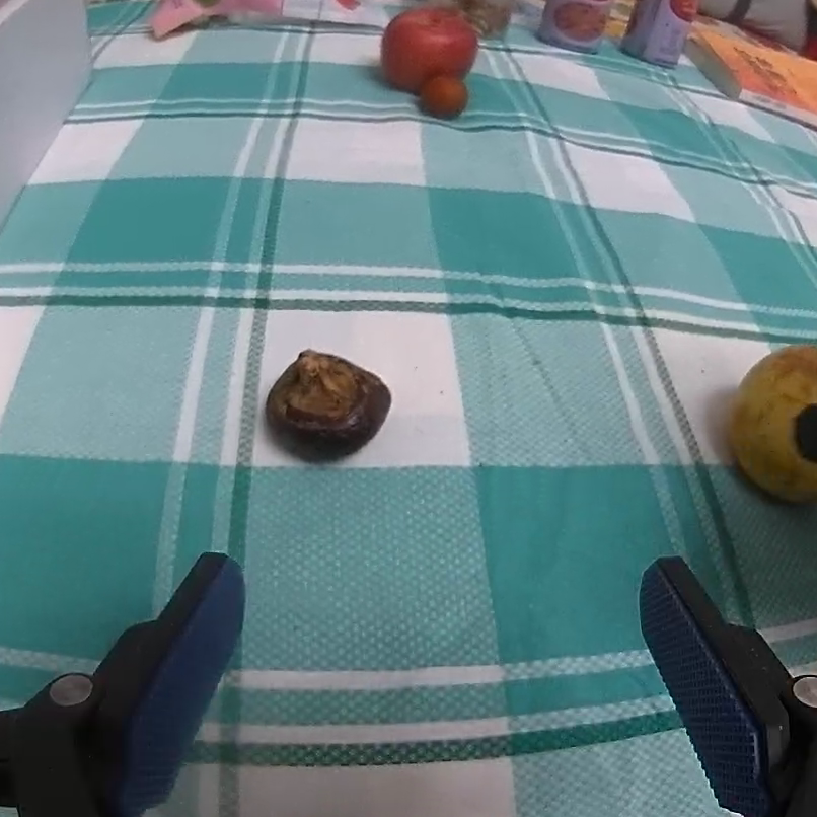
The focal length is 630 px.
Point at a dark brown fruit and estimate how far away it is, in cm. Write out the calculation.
Location: (324, 405)
Edges: (274, 383), (375, 434)
Size in pixels = sqrt((375 - 274)^2 + (434 - 383)^2) = 113 px
Physical size ≈ 3.8 cm
Depth = focal length * physical size / size in pixels = 630 * 3.8 / 113 = 21.2 cm
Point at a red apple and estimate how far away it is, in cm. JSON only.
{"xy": [432, 40], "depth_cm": 37.1}
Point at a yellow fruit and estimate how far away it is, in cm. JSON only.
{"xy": [792, 378], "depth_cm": 20.8}
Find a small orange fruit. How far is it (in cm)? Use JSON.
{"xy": [443, 94], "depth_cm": 37.2}
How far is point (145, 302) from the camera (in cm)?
24.3
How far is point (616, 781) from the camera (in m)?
0.155
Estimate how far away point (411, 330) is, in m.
0.255
